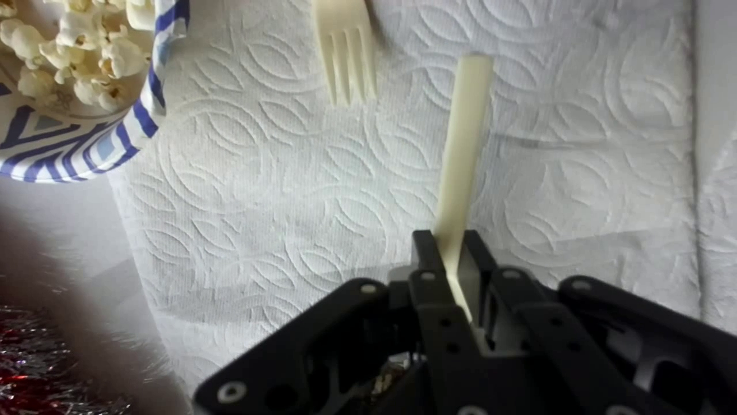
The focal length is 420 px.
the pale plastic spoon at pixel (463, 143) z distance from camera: 14.6 cm.
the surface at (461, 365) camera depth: 8.3 cm.
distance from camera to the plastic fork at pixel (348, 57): 18.9 cm.
